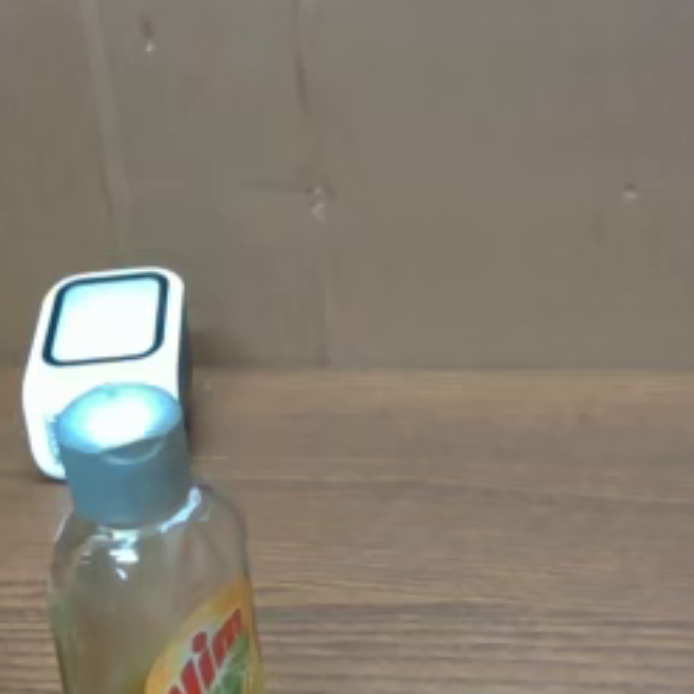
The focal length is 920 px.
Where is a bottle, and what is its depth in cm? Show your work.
Location: (151, 610)
Opposite edges: (64, 672), (255, 642)
Apparent span = sqrt((255 - 64)**2 + (672 - 642)**2) = 193 px
Physical span ~ 5.0 cm
Distance = focal length * physical span / apparent span = 920 * 5.0 / 193 = 23.8 cm
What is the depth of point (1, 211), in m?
0.670
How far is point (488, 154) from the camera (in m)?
0.554
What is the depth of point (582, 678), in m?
0.349
